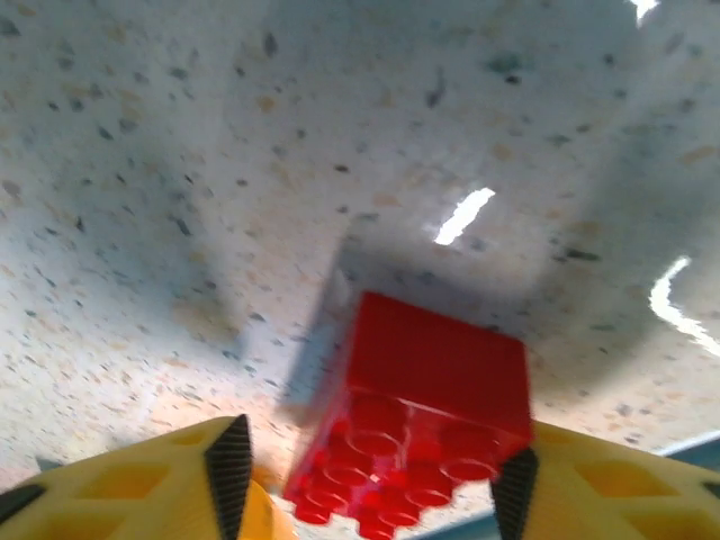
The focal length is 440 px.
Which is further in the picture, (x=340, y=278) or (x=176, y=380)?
(x=176, y=380)

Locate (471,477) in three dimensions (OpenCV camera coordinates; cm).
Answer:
(1.8, 3.3, 7.0)

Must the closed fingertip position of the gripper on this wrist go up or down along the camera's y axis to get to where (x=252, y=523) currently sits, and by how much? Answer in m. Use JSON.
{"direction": "down", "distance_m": 0.042}

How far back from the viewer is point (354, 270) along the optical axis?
76 mm

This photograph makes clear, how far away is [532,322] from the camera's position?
78 mm

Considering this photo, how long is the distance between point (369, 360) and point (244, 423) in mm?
36

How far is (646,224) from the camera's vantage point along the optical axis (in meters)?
0.06

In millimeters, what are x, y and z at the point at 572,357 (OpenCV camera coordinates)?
(40, 16, 83)

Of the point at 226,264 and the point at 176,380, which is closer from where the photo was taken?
the point at 226,264

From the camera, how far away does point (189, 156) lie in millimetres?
64

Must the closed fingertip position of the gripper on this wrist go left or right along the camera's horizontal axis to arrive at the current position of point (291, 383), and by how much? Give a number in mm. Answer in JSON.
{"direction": "left", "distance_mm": 18}

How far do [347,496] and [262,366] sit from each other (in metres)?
0.03

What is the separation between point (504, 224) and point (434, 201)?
0.01 metres

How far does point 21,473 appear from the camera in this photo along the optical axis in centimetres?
20.7

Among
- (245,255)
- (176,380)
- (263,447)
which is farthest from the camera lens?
(263,447)

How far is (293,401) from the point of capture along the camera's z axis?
0.11 meters

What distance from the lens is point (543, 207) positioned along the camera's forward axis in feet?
0.20

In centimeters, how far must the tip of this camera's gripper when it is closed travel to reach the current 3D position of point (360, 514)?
2.5

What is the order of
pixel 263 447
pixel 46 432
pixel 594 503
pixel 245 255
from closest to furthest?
pixel 594 503 → pixel 245 255 → pixel 263 447 → pixel 46 432

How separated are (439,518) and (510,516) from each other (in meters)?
0.09

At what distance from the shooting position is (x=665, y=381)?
8.4 cm

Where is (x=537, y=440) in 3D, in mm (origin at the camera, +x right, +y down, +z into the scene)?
(31, 29, 77)

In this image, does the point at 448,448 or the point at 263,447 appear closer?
the point at 448,448

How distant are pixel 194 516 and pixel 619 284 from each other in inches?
2.91

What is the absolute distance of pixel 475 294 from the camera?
7.5 cm

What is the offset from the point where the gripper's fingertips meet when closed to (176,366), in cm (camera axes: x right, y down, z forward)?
(-4.8, -1.2, 1.7)
